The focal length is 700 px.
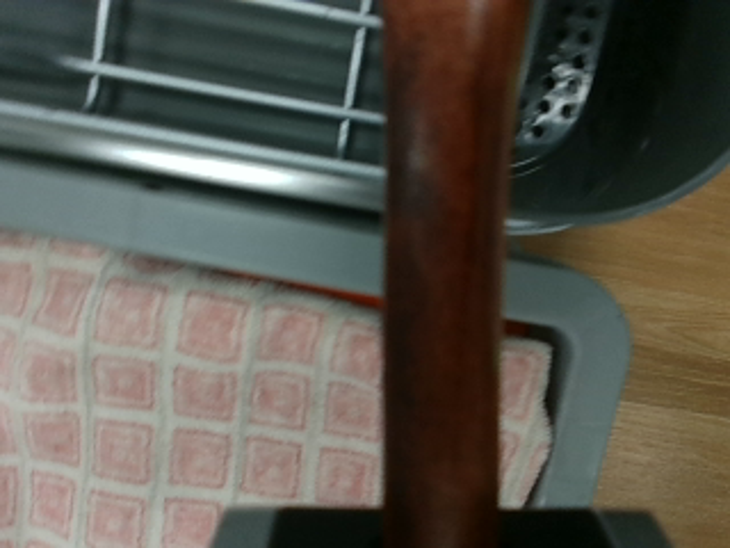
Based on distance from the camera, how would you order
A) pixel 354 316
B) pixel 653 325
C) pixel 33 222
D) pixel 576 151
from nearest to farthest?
pixel 33 222, pixel 354 316, pixel 576 151, pixel 653 325

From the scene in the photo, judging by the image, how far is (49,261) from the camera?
201 millimetres

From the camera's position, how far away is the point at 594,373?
0.616 feet

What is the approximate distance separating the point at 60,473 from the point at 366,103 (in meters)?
0.157

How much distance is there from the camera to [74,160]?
173 millimetres

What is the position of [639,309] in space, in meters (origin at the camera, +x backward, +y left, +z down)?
(-0.310, -0.116, 0.016)

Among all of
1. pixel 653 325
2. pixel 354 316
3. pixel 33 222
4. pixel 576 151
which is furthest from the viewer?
pixel 653 325

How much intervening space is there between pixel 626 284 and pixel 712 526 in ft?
0.424

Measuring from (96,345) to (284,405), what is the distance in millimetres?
56

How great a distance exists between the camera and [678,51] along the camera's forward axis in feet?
0.624

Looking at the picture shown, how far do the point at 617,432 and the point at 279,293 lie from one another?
197 millimetres

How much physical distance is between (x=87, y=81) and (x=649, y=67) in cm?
18.5

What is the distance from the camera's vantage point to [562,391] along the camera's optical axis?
0.625 ft

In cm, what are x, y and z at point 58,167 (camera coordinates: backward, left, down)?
(-17.2, 7.8, -2.6)

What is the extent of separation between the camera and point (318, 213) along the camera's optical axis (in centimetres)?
17.9

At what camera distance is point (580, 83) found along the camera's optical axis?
236 millimetres

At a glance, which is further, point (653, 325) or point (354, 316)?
point (653, 325)

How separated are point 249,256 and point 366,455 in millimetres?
76

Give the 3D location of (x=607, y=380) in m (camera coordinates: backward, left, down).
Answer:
(-0.189, -0.062, 0.029)

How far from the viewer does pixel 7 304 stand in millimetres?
202

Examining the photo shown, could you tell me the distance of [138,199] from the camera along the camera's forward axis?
17.2cm

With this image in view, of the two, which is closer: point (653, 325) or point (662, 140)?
point (662, 140)
